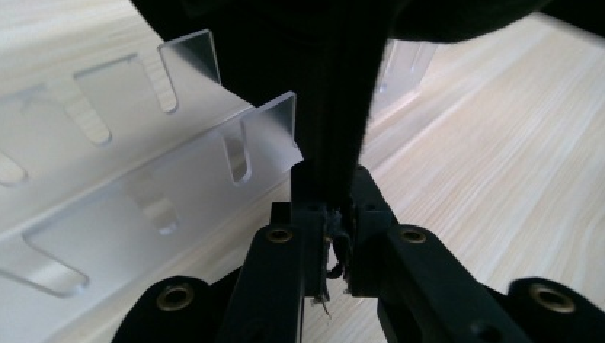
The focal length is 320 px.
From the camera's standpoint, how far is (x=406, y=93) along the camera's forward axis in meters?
0.25

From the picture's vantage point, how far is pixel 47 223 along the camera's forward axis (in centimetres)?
9.0

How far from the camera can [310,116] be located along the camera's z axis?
0.471 ft

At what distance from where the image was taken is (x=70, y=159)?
0.15 meters

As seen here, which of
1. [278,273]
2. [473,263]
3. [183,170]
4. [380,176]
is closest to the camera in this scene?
[278,273]

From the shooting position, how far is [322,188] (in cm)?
8.7

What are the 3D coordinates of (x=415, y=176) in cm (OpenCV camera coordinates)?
(7.2, 0.3, 20.3)

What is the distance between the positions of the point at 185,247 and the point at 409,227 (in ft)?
0.38

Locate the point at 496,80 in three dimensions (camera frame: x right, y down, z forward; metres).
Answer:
(0.173, -0.081, 0.280)

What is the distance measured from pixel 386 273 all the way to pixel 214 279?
0.10 metres

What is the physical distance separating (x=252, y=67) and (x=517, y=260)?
175 millimetres

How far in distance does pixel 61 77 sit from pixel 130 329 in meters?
0.25

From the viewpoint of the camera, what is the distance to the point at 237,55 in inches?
6.23

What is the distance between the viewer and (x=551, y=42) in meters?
0.33

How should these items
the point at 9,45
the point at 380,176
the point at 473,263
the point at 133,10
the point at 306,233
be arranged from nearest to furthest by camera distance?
the point at 306,233, the point at 473,263, the point at 380,176, the point at 9,45, the point at 133,10

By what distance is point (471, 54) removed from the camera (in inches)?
11.92

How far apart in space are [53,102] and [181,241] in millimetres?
80

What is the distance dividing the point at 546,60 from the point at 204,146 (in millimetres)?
351

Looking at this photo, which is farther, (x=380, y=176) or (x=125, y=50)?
(x=125, y=50)

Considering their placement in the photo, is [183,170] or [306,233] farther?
[183,170]

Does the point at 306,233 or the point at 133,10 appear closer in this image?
the point at 306,233

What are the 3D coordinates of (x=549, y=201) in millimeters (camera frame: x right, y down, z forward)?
(158, 19, 201)

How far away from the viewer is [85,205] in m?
0.10
